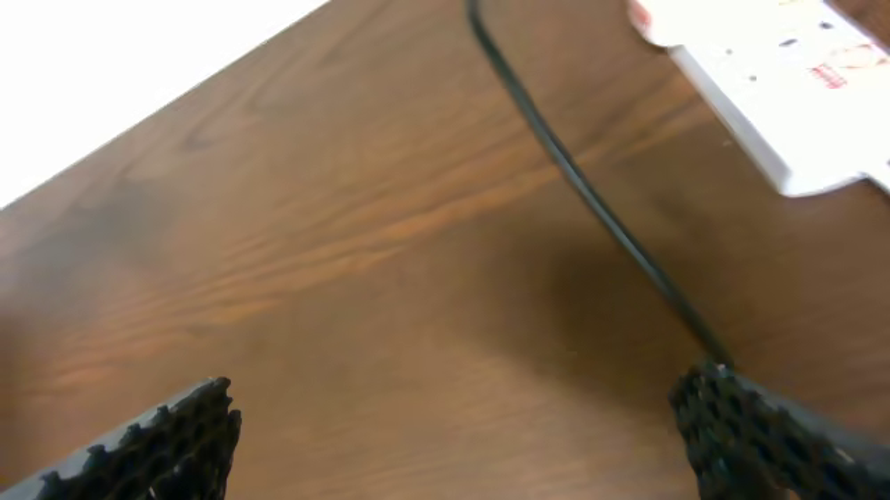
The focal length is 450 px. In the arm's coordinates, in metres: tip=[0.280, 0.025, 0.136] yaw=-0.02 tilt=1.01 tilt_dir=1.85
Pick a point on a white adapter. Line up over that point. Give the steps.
White adapter: at (786, 67)
Spot straight below the gripper: (574, 460)
Gap right in the image ~ 0.131 m
Gap up in the image ~ 0.167 m
Image right, in the arm's axes = (cos(yaw), sin(yaw)) = (cos(-0.02), sin(-0.02)) = (1.000, -0.020)
Image up, in the arm's axes = (-sin(yaw), cos(yaw)) = (0.020, 1.000)
Move = gap right * image right + gap up * image up = 0.131 * (1.000, -0.020) + 0.167 * (0.020, 1.000) = (0.134, 0.164) m
New position = tip + move = (0.280, 0.025) + (0.134, 0.164) = (0.414, 0.189) m
Distance to move = sqrt(0.134**2 + 0.164**2) = 0.212 m
Lined up to begin with (within 0.02 m)? 0.212 >= 0.02, so no
